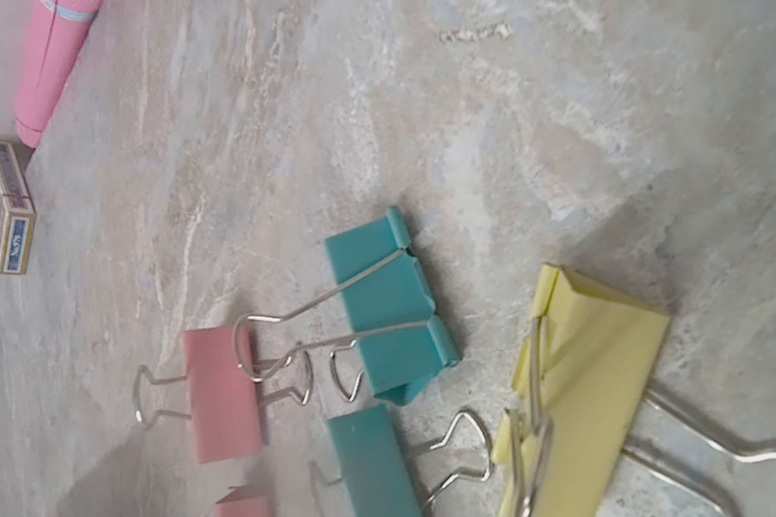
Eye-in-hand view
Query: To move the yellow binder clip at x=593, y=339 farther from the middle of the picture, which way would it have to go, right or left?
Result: Right.
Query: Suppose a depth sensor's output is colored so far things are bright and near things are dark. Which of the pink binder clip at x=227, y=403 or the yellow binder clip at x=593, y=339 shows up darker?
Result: The yellow binder clip.
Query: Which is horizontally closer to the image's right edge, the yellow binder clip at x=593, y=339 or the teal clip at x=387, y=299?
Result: The yellow binder clip.
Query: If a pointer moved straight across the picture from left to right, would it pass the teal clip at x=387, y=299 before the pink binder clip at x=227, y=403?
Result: No.
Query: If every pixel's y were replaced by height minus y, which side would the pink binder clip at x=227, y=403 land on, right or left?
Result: Left.
